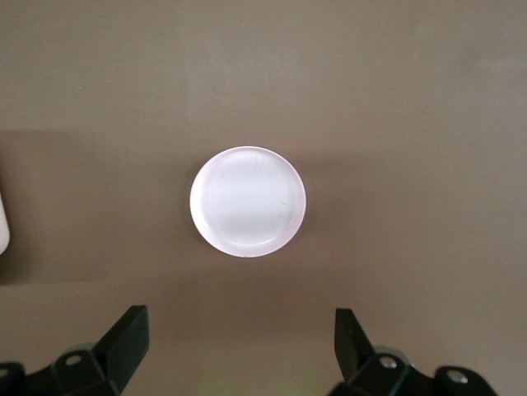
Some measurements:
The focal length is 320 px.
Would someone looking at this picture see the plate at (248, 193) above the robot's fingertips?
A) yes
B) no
A
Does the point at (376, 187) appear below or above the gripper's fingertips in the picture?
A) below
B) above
B
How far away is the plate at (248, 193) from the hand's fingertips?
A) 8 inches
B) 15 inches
B
